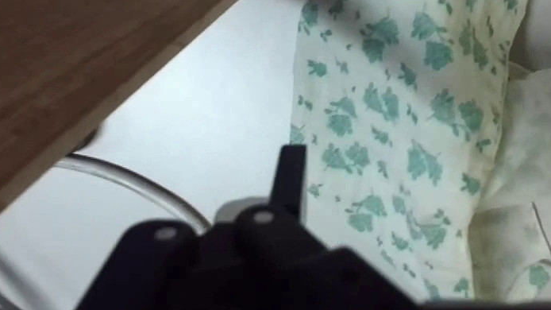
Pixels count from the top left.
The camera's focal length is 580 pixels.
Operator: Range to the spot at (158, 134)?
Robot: 36.5 centimeters.
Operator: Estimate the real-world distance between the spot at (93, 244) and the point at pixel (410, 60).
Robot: 23.4 centimeters.
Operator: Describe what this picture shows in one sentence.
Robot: A dark gripper points toward a pale surface beside a white cloth with a green floral print, with a brown wooden edge at the upper left.
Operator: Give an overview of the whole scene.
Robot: A black gripper reaches in from the bottom of the view, in front of a plain whitish surface. On the right is white fabric with green flowers and leaves, and a brown wood-like edge cuts across the upper left corner. A curved, shiny tube or rail runs along the lower left.
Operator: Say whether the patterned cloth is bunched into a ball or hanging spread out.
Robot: Hanging spread out
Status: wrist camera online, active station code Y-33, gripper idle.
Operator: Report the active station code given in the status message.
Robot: The active station code is Y-33.
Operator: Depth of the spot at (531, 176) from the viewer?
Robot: 32.4 centimeters.
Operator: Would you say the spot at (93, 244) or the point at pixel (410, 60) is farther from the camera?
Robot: The spot at (93, 244).
